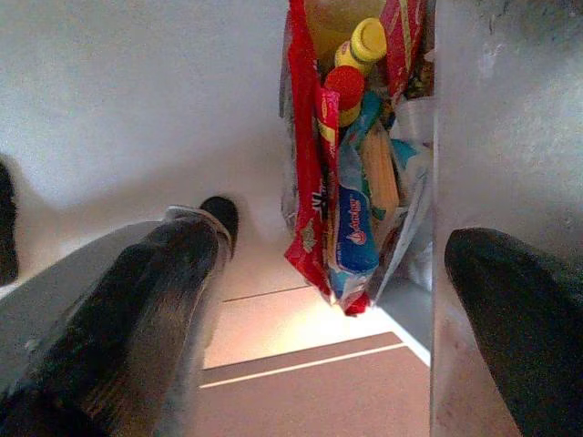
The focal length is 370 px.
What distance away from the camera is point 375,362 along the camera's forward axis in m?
0.685

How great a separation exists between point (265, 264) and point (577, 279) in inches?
23.16

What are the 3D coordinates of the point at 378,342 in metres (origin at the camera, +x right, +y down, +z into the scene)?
(0.164, 0.242, 0.685)

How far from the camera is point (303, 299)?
2.169 ft

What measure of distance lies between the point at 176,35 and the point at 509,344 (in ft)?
2.041

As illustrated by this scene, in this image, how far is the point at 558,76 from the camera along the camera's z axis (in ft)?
0.315

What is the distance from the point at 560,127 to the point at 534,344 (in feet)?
0.202

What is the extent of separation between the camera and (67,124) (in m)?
0.563

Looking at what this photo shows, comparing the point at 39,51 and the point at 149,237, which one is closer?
the point at 149,237

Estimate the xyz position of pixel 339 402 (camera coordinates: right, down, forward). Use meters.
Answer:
(0.091, 0.354, 0.685)

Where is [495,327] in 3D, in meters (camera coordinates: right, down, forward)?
(0.045, 0.025, 0.081)

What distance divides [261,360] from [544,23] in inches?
26.22

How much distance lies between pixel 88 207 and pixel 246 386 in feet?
1.357

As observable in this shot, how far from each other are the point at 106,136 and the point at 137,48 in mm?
143

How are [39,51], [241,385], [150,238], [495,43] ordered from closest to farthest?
[150,238] < [495,43] < [39,51] < [241,385]

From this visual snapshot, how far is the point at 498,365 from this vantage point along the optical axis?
8.0 cm

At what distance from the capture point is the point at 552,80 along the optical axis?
9.8 cm

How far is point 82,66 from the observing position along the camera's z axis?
55.7 centimetres

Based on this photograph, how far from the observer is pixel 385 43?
31.5cm

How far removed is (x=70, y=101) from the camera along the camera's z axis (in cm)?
56.0

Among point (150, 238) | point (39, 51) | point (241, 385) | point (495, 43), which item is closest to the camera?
point (150, 238)

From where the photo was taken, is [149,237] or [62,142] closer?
[149,237]

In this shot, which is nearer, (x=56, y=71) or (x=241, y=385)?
(x=56, y=71)
